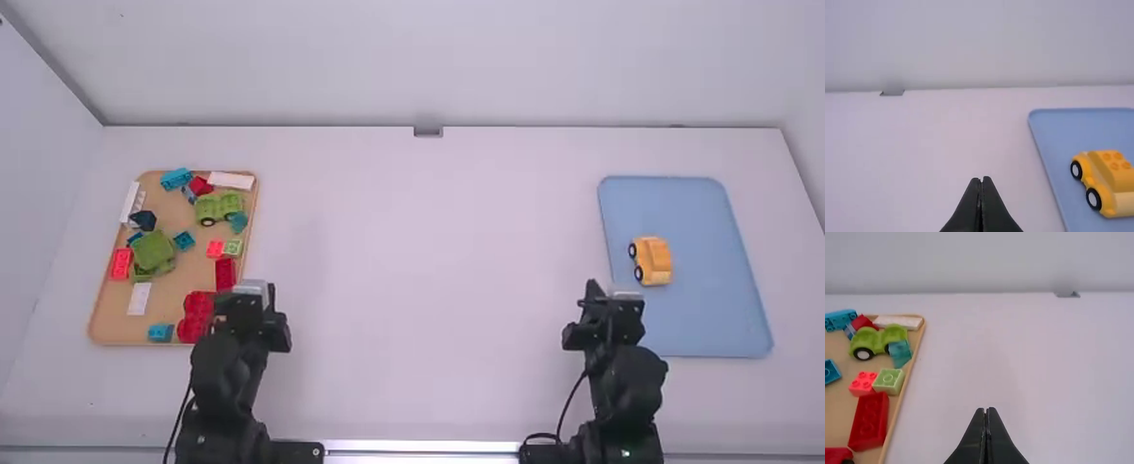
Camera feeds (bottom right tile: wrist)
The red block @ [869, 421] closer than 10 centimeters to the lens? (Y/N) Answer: N
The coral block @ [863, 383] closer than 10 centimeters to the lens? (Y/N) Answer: N
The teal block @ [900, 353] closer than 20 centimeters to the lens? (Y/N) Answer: N
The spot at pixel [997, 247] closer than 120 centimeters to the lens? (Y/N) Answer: Y
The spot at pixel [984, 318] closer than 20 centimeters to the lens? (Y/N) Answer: N
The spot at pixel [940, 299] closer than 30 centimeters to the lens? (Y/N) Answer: N
